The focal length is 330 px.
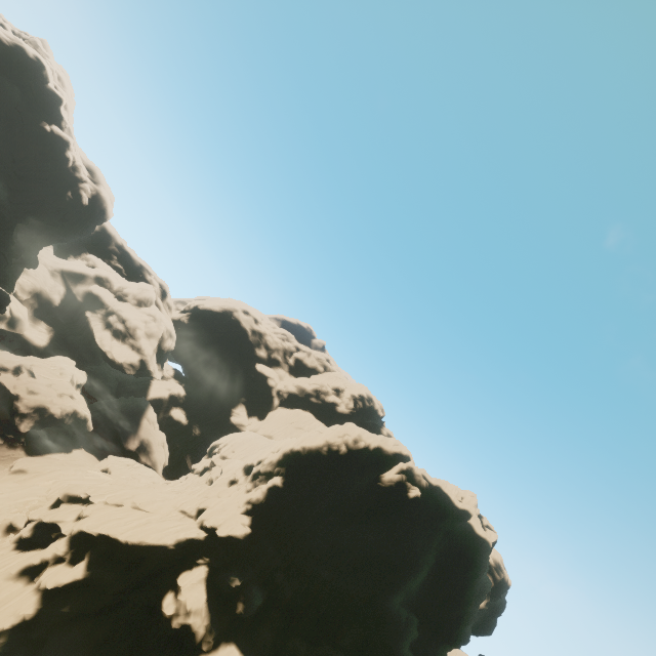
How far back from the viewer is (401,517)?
1404 inches

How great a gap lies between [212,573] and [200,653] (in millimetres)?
5593

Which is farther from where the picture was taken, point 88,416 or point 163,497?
point 88,416

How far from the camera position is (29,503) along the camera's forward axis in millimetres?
37375

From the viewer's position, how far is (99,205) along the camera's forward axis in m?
67.0

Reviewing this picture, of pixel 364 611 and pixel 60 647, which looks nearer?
pixel 60 647

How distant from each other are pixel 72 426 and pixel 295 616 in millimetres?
51293

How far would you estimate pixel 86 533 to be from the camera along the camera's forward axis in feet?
100

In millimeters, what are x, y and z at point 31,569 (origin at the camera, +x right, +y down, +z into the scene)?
(-26759, 21768, 29578)

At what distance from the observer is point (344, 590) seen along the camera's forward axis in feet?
122

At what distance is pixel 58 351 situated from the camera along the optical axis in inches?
2963

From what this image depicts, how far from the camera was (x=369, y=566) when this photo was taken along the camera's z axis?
1411 inches

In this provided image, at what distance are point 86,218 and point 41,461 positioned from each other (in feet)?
149

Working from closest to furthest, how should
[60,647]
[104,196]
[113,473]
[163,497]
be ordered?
[60,647]
[163,497]
[113,473]
[104,196]

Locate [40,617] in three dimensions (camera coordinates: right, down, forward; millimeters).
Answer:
(-22352, 22512, 25500)

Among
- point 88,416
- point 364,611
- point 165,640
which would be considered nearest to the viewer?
point 165,640

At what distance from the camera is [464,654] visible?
7975 cm

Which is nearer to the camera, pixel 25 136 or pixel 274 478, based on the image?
pixel 274 478

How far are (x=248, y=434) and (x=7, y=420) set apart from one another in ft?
119

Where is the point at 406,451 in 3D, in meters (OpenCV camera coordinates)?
(9.69, 15.26, 40.53)

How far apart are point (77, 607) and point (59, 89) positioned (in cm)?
8699

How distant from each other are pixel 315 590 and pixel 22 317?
75.1 metres

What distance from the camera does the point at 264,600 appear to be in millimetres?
33500
